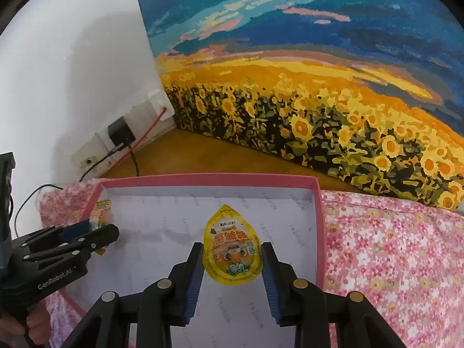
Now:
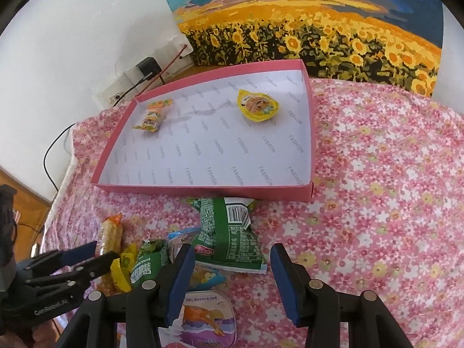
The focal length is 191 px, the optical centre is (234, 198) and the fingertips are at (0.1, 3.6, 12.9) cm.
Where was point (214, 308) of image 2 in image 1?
out of view
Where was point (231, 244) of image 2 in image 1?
out of view
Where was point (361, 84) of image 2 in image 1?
[382, 202]
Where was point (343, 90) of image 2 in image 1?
[361, 219]
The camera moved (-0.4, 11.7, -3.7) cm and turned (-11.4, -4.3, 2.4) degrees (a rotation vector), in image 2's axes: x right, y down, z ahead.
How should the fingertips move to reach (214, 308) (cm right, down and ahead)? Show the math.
In image 1: out of view, so can't triangulate
Depth by eye ≈ 11.7 cm
Right of the camera ≈ -1.4 cm
Down from the camera ≈ 7.6 cm
Offset = (right, down, depth) - fingertips = (-1.4, 7.6, 11.7) - (0.1, 3.6, 12.9) = (-1.5, 4.0, -1.2) cm
Would the fingertips close on that exact spot? no
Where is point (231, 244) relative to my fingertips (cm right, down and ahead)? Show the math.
In image 1: out of view, so can't triangulate
Depth by eye ≈ 12.0 cm
Right of the camera = (x - centre x) · depth / focal length = (231 - 234) · 12.0 / 191 = -0.2 cm
Down from the camera = (y - centre y) · depth / focal length = (244 - 198) · 12.0 / 191 = 2.9 cm
Offset = (right, down, depth) - fingertips = (-0.2, 2.9, 12.0) - (0.1, 3.6, 12.9) = (-0.3, -0.7, -0.9) cm
Would the fingertips close on that exact spot? yes
